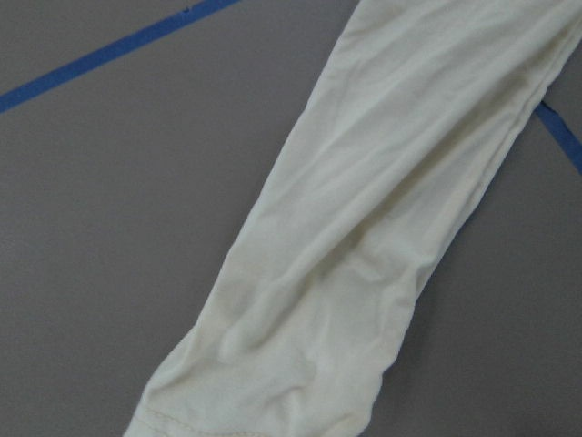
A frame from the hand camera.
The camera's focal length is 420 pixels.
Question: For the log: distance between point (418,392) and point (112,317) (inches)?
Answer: 5.6

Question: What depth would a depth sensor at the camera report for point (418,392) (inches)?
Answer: 7.3

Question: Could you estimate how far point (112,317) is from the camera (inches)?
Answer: 7.7

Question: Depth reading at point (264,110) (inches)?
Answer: 8.5

